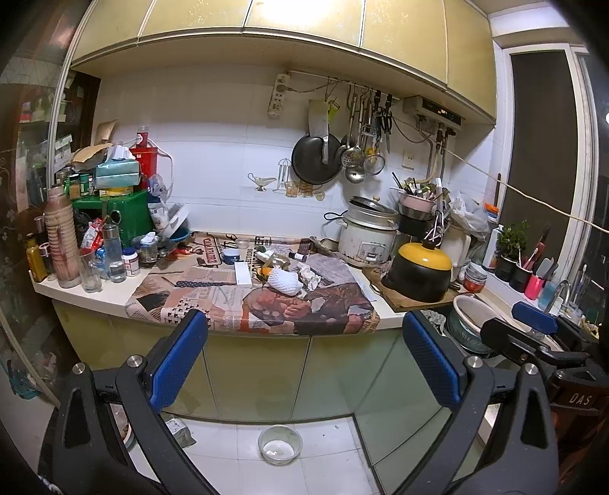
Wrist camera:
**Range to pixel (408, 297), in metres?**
0.756 metres.

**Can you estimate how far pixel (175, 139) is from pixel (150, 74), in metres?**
0.393 metres.

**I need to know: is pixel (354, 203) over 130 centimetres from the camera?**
No.

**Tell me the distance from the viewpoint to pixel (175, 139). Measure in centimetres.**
84.3 centimetres.

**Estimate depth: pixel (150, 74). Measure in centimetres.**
67.6 centimetres.

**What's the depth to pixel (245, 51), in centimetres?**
63.7 centimetres.

